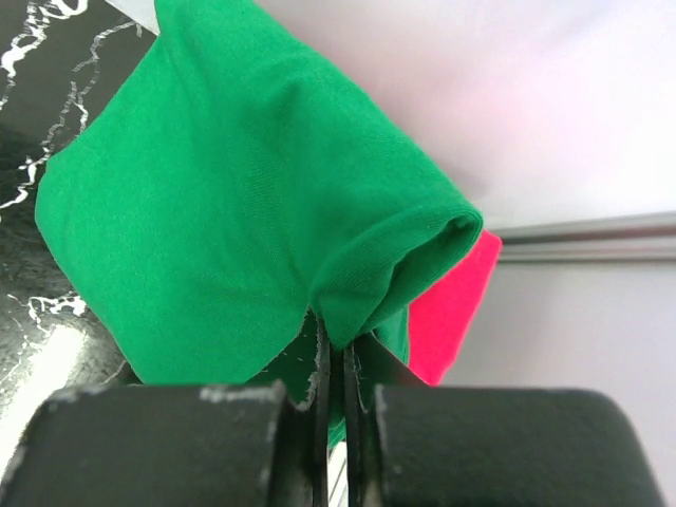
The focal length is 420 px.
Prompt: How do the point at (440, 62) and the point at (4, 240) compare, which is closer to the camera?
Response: The point at (440, 62) is the nearer one.

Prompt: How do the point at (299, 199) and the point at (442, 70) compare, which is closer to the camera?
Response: The point at (299, 199) is the nearer one.

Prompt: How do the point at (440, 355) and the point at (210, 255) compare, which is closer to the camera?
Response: The point at (210, 255) is the nearer one.

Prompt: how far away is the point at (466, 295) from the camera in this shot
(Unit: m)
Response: Close to 0.289 m.

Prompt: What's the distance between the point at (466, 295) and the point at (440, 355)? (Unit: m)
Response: My estimate is 0.046 m.

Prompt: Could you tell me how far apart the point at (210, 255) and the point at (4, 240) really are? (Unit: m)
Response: They're about 0.230 m apart.

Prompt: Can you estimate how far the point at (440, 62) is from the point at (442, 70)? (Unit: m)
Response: 0.006 m

